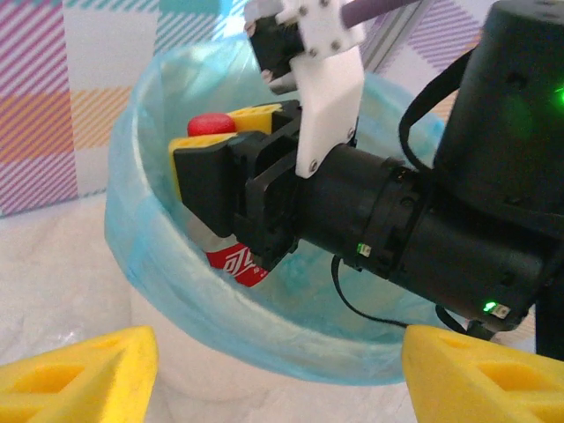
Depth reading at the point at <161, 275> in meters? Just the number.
0.165
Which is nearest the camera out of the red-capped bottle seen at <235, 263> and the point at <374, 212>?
point at <374, 212>
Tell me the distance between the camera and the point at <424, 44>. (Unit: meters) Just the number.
0.591
